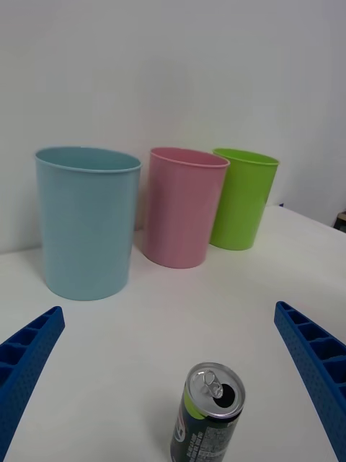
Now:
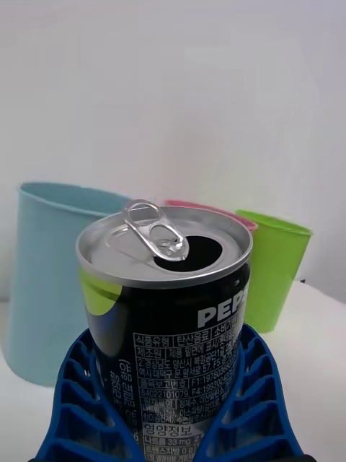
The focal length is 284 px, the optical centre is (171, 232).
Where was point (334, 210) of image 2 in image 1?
[307, 136]
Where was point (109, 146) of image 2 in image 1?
[95, 105]
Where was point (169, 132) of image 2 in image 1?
[145, 84]
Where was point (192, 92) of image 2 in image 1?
[162, 41]
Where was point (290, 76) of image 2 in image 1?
[256, 8]
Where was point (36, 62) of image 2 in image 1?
[17, 35]
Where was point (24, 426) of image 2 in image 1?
[74, 324]
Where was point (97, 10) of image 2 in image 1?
out of view
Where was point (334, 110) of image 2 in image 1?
[302, 36]
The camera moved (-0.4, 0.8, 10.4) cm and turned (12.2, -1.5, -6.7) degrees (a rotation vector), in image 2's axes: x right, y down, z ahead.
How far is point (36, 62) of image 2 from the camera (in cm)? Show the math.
In image 1: (17, 35)
Lens distortion: small
Corrected for the turn = (17, 35) rotated by (-12.2, 1.5, 6.7) degrees = (61, 102)
Disparity in y = 102 - 62 = 40 px
Pixels from centre = 102 - 232 = -130 px
Depth = (focal length × move down - pixels from centre × move ahead) / disparity = (284 × 0.8 - (-130) × 10.4) / 40 = (227.2 - (-1352)) / 40 = 1579.2 / 40 = 39.5 cm
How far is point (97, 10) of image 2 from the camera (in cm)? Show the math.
In image 1: out of view, so can't triangulate
Estimated depth ≈ 42.0 cm
